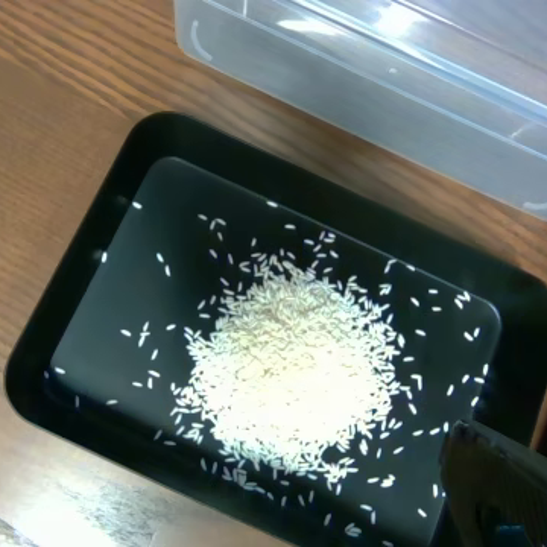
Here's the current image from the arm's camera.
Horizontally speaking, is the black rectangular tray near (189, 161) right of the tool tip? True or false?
false
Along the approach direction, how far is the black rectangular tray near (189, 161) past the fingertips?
The black rectangular tray near (189, 161): 245 mm.
